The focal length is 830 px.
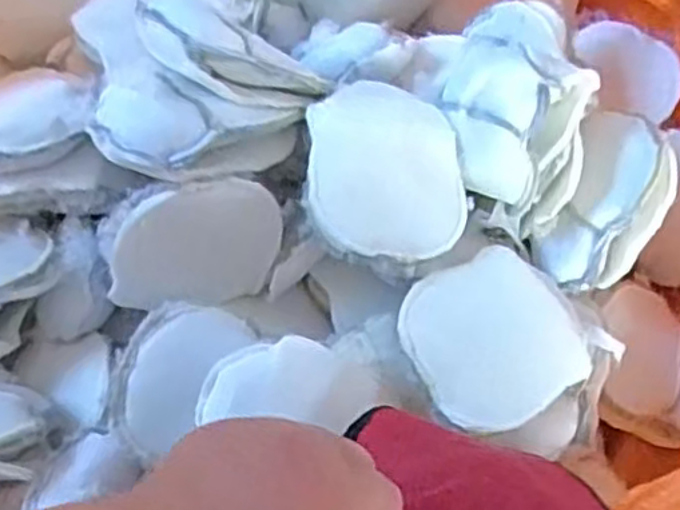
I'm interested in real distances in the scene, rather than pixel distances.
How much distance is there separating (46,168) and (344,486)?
49.9 centimetres

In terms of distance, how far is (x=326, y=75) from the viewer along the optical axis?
78.9 centimetres

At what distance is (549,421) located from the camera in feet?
2.362

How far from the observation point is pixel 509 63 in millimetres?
719

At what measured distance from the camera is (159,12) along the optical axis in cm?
69.0

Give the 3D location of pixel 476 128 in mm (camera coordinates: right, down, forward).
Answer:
(122, -113, 740)

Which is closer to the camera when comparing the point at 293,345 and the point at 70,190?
the point at 293,345

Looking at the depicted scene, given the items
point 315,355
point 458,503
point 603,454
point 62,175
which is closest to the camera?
point 458,503

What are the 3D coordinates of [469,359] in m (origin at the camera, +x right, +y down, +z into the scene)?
(0.108, 0.087, 0.686)

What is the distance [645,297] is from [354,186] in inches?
13.30

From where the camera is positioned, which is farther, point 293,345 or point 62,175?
point 62,175

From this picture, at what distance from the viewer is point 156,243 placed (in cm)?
69.2

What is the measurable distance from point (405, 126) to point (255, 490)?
469 mm

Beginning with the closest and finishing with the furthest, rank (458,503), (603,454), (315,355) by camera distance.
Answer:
(458,503) < (315,355) < (603,454)

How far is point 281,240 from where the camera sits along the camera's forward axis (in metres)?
0.742

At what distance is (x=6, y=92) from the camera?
0.749 meters

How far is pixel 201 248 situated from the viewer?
0.716 meters

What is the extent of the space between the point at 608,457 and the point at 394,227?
1.143ft

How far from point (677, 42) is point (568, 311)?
0.386m

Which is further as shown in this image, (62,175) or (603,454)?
(603,454)

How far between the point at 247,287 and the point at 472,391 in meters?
0.225

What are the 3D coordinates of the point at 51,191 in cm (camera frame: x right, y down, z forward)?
(-24.9, -5.5, 73.0)

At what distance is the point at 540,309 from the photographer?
0.699 metres
